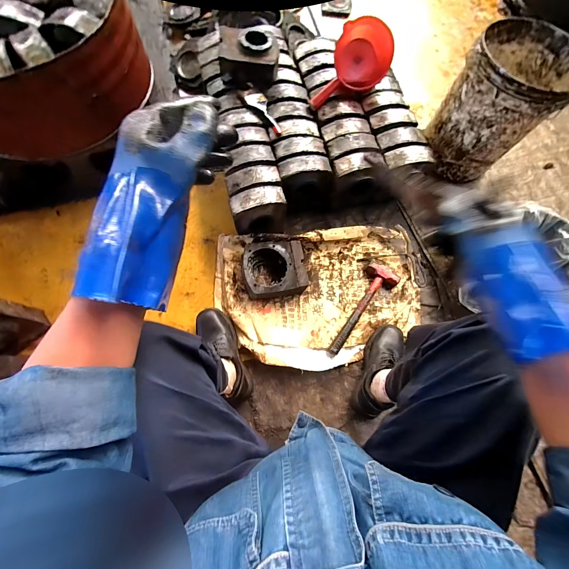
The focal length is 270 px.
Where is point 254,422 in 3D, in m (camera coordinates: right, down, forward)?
(-0.080, 0.375, 0.733)

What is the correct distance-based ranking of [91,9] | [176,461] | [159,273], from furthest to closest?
[91,9], [176,461], [159,273]

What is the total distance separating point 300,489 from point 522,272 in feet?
0.974

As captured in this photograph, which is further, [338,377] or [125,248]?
[338,377]

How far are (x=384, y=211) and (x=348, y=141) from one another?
0.260 m

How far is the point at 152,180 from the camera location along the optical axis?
23.1 cm

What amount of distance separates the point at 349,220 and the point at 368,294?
0.277 meters

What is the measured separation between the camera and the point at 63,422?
0.202 metres

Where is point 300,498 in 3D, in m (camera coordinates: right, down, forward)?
(0.014, 0.183, 0.231)

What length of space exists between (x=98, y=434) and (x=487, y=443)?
43.0 centimetres

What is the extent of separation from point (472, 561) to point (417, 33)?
1709 mm

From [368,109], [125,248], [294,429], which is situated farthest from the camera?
[368,109]

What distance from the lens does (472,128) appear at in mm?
789

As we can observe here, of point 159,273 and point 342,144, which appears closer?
point 159,273

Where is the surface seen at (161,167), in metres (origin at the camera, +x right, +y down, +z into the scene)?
(-0.106, -0.101, 0.233)

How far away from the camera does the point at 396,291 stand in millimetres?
845

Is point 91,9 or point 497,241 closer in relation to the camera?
point 497,241

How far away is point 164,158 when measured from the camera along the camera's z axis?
231 mm

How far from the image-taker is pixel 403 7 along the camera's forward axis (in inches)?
48.10

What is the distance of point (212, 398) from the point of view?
40.3 cm

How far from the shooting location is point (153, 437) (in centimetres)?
30.7

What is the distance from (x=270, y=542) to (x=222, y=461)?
19.3 centimetres

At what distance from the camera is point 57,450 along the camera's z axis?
20.0 centimetres
